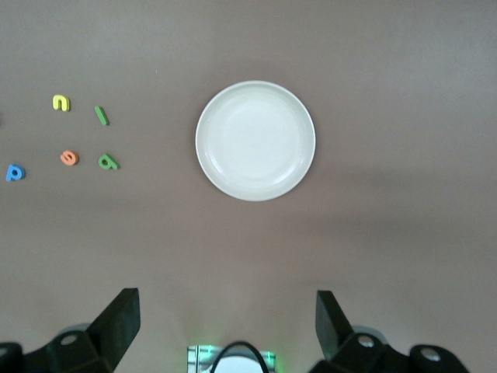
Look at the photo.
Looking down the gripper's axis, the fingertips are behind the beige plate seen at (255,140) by 0.364 m.
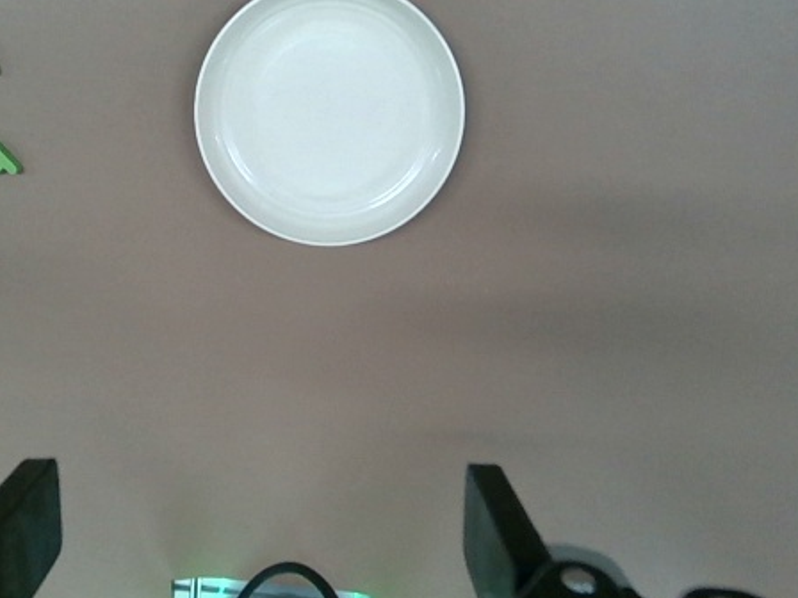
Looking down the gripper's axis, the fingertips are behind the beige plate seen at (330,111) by 0.375 m.
